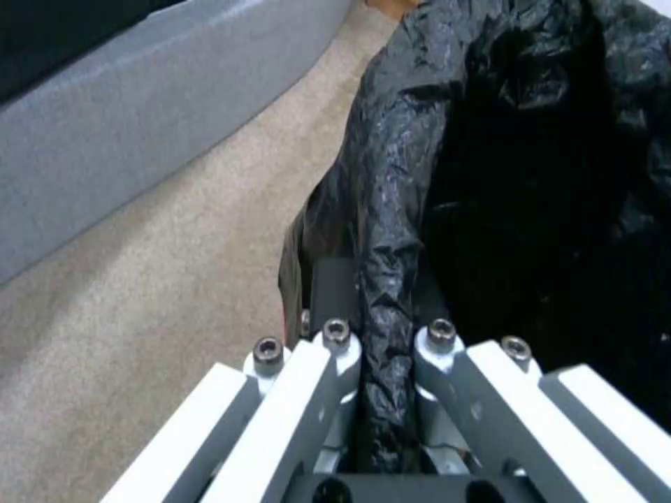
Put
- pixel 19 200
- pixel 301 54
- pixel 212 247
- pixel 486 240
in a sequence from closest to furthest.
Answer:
pixel 486 240 < pixel 19 200 < pixel 212 247 < pixel 301 54

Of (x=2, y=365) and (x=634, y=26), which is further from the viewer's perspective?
(x=2, y=365)

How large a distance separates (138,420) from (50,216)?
0.228m

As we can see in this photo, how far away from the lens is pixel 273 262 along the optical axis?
0.533 m

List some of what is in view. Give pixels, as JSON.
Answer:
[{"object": "crinkly black plastic bag", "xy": [391, 210]}]

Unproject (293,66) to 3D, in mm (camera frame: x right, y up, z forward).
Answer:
(-85, 282, 696)

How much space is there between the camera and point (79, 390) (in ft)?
1.307

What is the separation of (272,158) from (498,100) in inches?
20.46

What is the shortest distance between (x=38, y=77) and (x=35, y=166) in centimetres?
8.5

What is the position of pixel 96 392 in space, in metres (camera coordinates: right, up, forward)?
(-0.284, -0.128, 0.402)

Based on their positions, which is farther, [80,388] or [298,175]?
[298,175]

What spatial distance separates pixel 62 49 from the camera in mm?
341

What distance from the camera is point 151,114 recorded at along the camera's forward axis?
47.2 cm

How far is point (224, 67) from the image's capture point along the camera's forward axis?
1.761 feet

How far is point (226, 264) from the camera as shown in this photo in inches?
20.28

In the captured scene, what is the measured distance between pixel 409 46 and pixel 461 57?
0.76 inches

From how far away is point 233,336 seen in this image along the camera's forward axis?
1.533 feet

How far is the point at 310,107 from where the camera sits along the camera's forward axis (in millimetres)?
721
